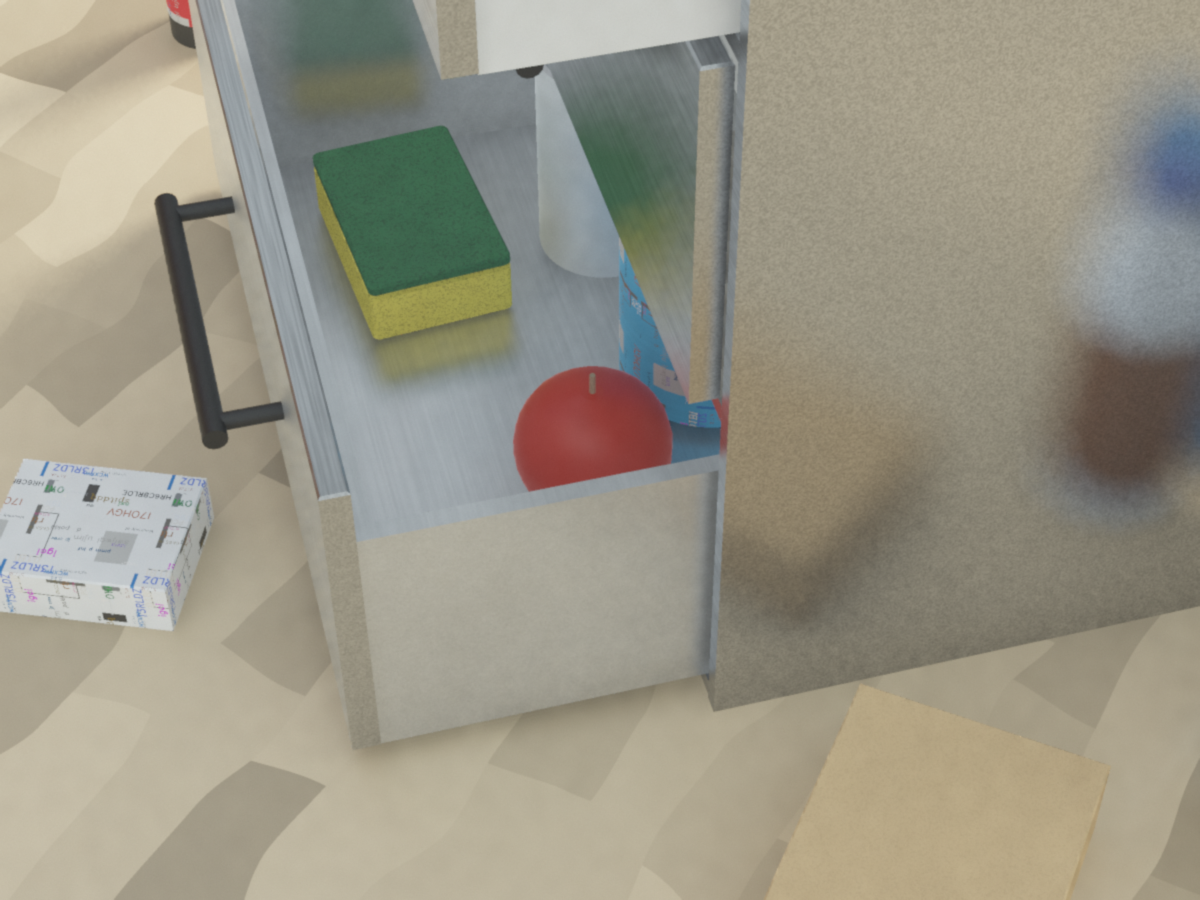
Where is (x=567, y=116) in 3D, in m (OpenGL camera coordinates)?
(-0.015, 0.156, -1.065)

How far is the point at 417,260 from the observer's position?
1088 mm

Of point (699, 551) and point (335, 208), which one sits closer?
point (699, 551)

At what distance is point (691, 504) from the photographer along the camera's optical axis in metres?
0.883

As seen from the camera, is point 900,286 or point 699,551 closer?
point 900,286

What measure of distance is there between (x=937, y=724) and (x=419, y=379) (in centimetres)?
31.8

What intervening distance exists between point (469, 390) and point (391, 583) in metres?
0.222

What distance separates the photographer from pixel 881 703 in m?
0.906

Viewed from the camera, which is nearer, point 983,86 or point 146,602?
point 983,86

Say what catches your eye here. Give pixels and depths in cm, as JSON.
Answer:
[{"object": "box", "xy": [101, 543], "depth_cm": 98.9}]

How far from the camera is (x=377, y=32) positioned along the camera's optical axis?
114.9 centimetres

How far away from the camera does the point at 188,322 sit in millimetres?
993

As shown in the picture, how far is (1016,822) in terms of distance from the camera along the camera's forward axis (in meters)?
0.867

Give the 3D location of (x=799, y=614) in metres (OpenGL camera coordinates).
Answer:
(0.081, -0.067, -0.926)

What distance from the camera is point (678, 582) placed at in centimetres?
91.5

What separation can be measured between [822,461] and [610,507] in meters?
0.083

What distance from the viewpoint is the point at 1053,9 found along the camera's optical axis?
2.412 ft

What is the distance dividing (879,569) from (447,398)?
0.251 m
